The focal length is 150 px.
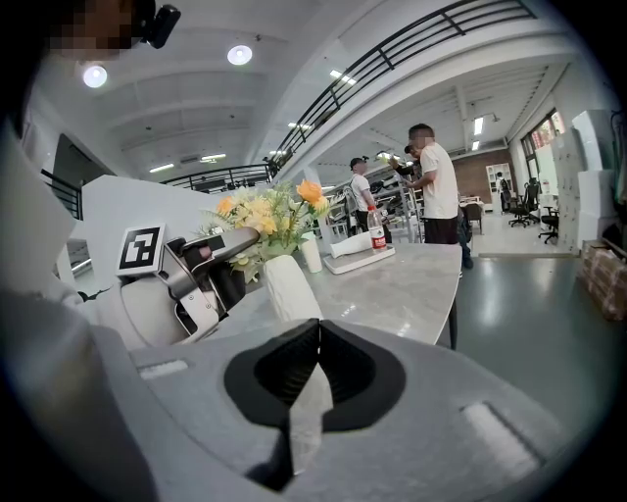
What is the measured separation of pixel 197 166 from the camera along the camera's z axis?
496.4 cm

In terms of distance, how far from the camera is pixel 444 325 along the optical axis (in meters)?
0.217

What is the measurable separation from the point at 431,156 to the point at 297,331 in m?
1.584

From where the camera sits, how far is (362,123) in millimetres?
2110

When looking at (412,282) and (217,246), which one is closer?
(217,246)

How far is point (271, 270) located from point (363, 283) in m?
0.386

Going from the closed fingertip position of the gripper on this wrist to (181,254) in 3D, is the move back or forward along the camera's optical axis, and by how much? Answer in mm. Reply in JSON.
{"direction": "forward", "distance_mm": 38}

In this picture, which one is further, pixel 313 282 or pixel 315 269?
pixel 315 269

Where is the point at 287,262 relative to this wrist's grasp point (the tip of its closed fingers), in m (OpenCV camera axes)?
(-0.032, -0.032, 0.094)

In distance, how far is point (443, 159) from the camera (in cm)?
93.4

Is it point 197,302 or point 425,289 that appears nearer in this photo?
point 197,302

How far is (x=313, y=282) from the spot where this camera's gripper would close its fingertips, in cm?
53.0

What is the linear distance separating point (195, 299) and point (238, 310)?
478mm

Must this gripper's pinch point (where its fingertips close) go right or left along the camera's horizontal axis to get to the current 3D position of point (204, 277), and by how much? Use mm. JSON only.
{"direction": "left", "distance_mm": 157}

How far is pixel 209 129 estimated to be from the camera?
13.003ft

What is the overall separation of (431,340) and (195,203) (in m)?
4.244

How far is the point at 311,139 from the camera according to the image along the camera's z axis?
305.8cm

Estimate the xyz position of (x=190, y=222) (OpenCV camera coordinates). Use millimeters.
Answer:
(-2886, -571, 2790)

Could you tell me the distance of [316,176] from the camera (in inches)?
145.86

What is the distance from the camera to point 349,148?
127.34 inches

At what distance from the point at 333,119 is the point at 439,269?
3266 mm

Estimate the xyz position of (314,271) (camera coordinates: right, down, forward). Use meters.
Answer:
(-0.006, 0.121, 0.736)

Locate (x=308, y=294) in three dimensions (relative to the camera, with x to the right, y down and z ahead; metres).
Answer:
(-0.012, 0.068, 0.205)

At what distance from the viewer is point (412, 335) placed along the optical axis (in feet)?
0.747

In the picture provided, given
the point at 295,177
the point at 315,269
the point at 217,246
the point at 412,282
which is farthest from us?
the point at 295,177

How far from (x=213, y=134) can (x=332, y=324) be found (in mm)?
7264

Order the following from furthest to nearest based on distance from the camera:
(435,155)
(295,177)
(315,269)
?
1. (295,177)
2. (435,155)
3. (315,269)
